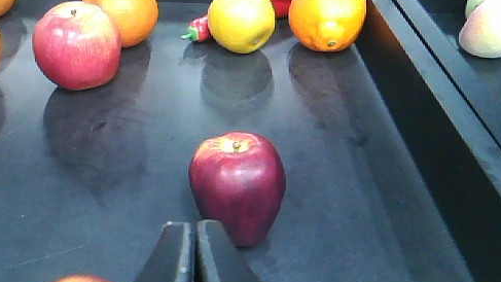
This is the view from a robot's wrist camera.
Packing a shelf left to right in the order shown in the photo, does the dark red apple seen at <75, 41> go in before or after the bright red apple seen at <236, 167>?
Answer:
before
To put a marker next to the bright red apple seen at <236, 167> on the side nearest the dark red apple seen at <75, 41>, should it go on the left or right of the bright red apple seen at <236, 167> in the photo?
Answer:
left
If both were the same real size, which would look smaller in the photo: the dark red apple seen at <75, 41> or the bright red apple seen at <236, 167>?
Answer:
the dark red apple
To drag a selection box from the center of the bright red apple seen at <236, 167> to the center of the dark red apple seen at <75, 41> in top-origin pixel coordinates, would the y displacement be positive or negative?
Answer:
negative
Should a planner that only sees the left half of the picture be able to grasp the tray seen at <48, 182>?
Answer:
yes
